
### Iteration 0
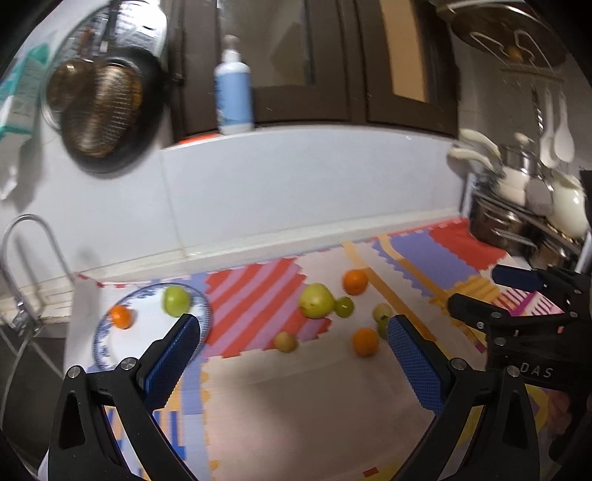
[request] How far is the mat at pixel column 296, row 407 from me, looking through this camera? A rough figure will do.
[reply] 20 centimeters
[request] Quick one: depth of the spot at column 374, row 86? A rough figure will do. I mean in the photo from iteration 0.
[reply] 39 centimeters
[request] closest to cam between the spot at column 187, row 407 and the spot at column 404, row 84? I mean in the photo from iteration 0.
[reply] the spot at column 187, row 407

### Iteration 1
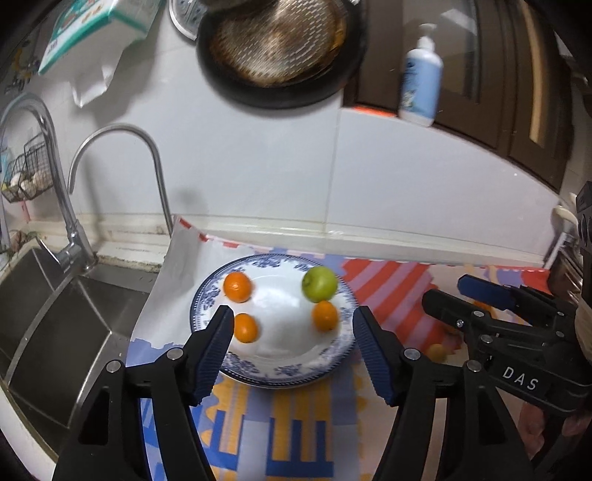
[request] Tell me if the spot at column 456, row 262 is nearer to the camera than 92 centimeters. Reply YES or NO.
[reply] YES
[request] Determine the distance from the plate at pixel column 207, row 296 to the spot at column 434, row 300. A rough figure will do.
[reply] 27 centimeters
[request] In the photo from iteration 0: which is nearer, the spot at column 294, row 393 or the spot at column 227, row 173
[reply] the spot at column 294, row 393
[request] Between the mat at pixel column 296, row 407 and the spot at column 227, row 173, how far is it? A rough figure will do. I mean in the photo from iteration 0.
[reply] 35 centimeters

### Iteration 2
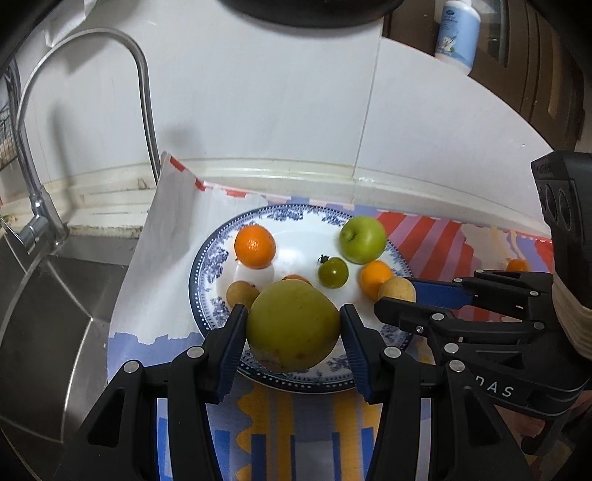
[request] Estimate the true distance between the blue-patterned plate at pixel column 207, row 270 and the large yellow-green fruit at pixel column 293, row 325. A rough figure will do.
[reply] 13 centimeters
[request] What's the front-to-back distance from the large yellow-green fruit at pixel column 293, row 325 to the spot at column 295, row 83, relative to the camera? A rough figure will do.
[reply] 11 centimeters
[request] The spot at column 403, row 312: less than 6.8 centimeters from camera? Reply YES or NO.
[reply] NO
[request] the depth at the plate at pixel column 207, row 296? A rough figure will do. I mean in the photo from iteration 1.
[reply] 29 centimeters
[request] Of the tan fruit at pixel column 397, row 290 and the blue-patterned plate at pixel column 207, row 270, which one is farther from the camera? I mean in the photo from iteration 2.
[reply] the blue-patterned plate

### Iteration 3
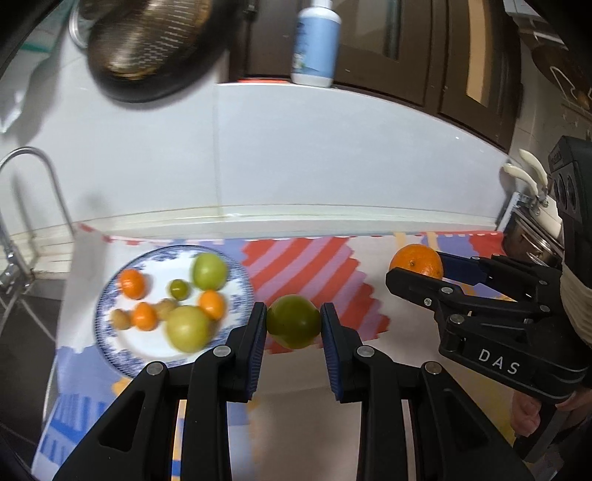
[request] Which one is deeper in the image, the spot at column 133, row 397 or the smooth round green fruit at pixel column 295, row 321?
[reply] the smooth round green fruit at pixel column 295, row 321
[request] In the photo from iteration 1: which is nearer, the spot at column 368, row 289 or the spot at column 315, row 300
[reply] the spot at column 315, row 300

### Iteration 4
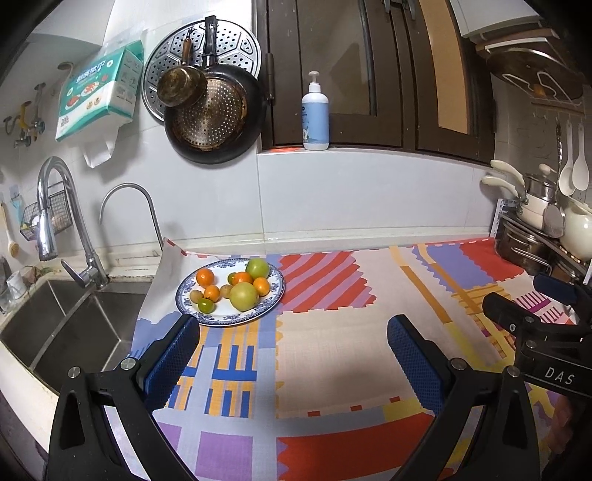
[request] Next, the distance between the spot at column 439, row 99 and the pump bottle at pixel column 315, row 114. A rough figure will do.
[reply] 39 centimeters
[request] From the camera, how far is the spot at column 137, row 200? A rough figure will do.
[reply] 48 centimeters
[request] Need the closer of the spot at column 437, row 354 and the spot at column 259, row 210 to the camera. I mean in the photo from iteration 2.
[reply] the spot at column 437, row 354
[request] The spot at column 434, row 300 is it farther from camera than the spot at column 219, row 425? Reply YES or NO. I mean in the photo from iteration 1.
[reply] NO
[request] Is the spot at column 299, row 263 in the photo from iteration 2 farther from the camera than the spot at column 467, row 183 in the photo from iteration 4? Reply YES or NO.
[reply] NO
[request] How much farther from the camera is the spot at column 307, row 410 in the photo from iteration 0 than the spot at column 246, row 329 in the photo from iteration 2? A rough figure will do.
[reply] 9 centimeters
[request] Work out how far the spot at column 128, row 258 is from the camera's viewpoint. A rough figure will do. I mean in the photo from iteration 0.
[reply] 37 centimeters
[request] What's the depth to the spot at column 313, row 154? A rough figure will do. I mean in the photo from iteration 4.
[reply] 46 centimeters
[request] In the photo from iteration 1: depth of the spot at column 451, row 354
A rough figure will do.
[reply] 23 centimeters
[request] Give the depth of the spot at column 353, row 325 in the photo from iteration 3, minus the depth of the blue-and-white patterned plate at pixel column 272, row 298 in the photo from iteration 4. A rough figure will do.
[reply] -14 centimeters
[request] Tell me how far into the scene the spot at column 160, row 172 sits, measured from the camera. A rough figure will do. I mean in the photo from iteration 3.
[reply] 28 centimeters
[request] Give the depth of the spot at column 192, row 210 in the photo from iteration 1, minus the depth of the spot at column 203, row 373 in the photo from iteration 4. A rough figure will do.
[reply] 11 centimeters
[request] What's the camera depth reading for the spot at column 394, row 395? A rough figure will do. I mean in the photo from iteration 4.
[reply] 22 centimeters
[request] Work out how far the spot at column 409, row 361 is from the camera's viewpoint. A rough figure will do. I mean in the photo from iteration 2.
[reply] 7 centimeters
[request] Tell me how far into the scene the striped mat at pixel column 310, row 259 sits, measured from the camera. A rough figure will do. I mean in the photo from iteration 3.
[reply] 35 centimeters
